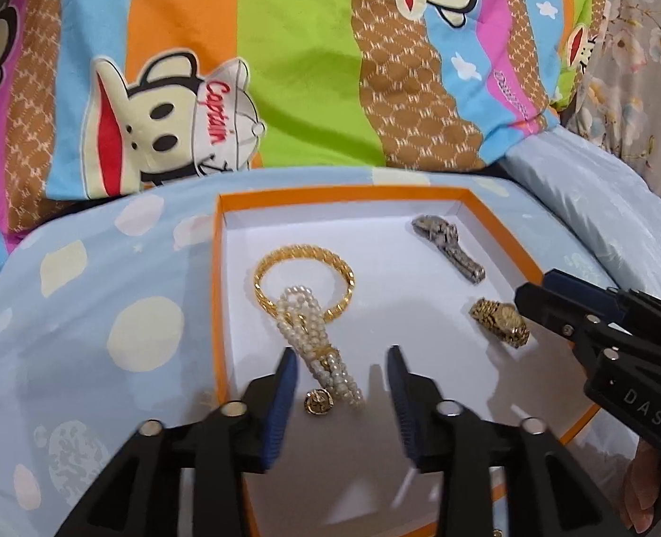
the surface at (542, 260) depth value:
0.22 metres
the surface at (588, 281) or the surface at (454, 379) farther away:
the surface at (588, 281)
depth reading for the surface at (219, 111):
0.27 metres
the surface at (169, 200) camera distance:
0.21 metres
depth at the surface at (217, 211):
0.17 metres
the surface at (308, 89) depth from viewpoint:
0.29 metres
